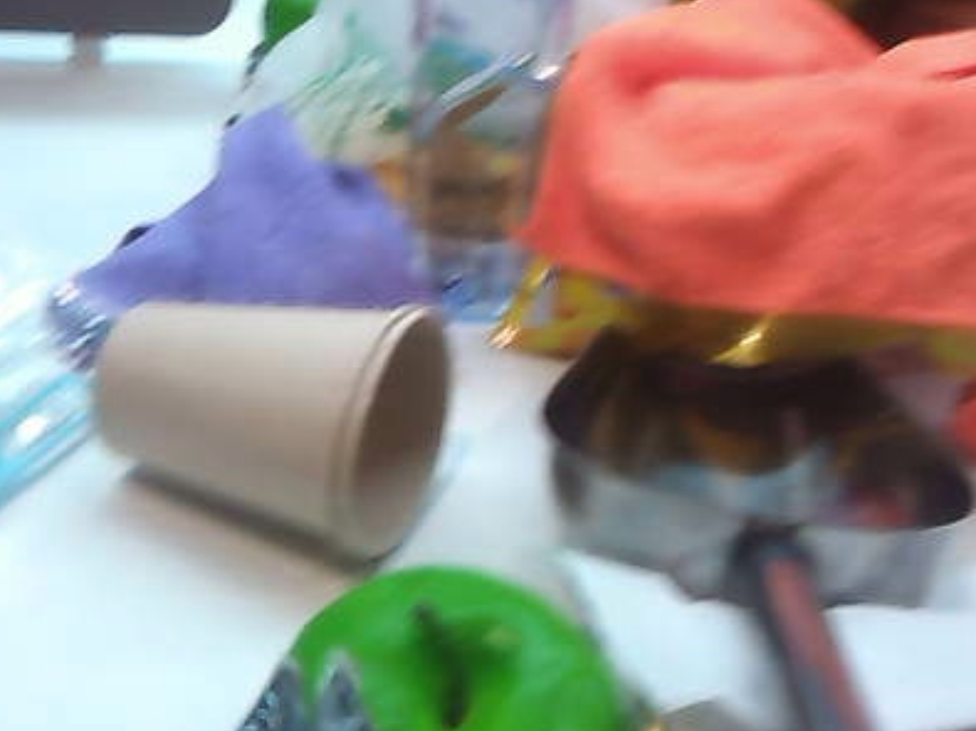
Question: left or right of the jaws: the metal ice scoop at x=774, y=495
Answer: Right

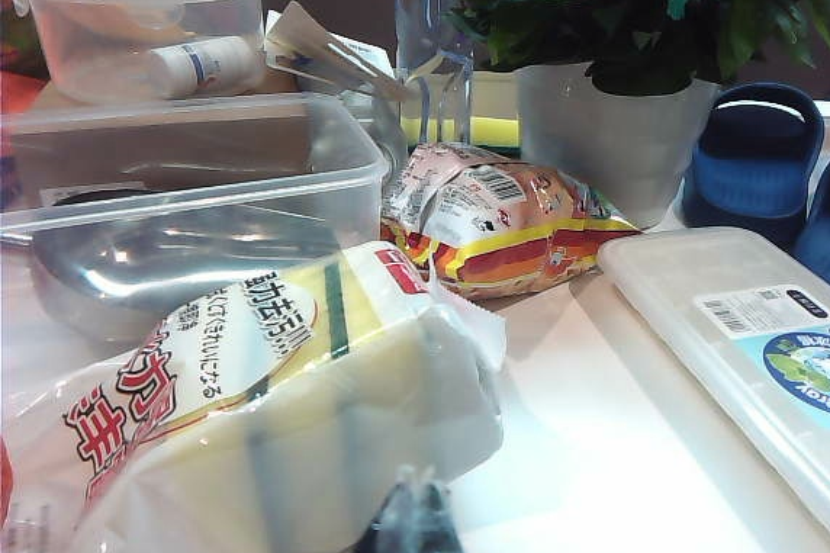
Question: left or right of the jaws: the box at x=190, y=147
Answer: Left

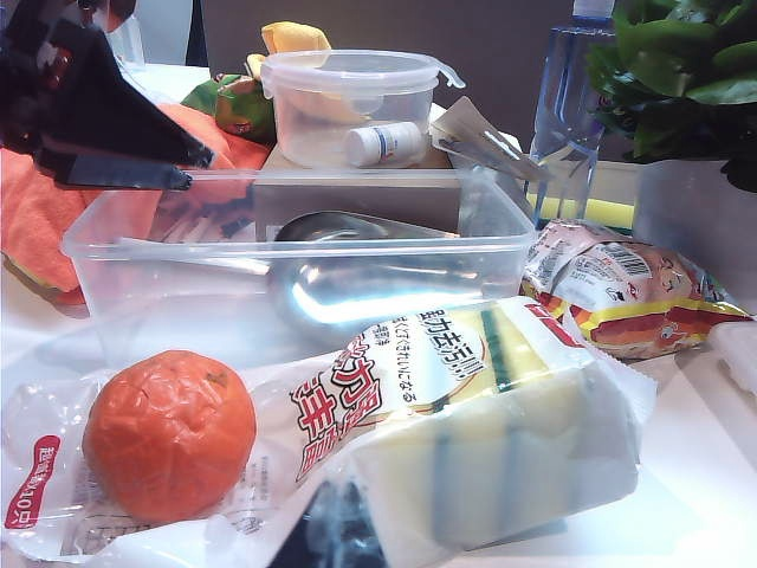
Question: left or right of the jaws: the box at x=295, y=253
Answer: Left

